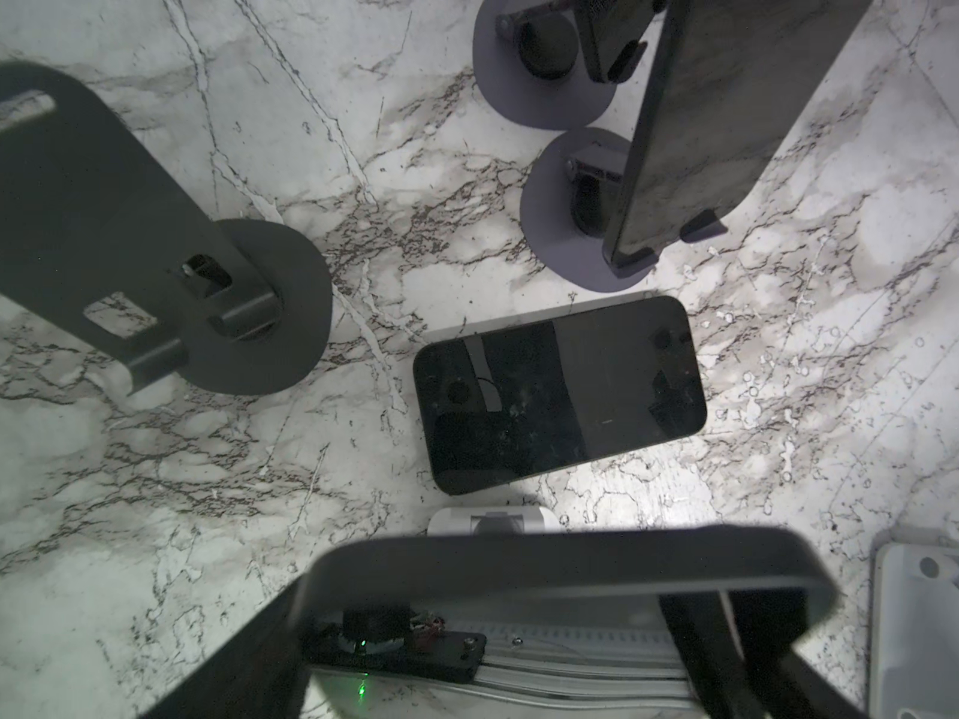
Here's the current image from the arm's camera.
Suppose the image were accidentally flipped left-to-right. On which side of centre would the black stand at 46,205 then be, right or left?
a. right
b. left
a. right
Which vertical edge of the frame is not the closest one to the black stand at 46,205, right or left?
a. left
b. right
b. right
